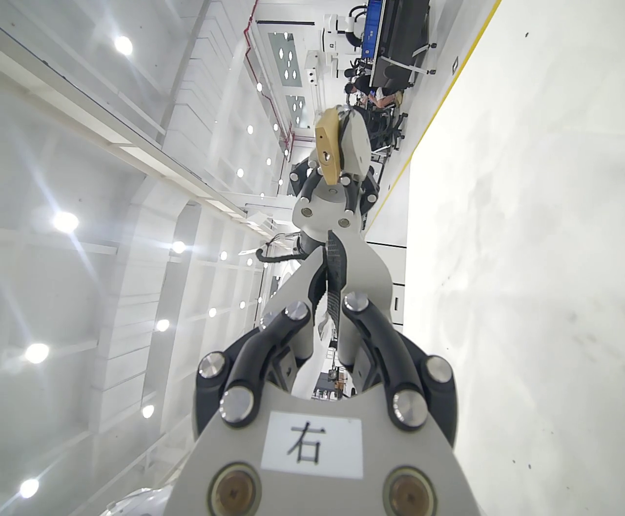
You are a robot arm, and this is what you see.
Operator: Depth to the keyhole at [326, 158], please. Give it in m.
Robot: around 0.208 meters
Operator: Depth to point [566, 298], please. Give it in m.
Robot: around 0.179 meters
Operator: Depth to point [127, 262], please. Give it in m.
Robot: around 3.596 meters
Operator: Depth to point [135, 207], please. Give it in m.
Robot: around 3.815 meters
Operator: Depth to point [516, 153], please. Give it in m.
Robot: around 0.254 meters
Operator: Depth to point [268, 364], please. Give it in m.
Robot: around 0.077 meters
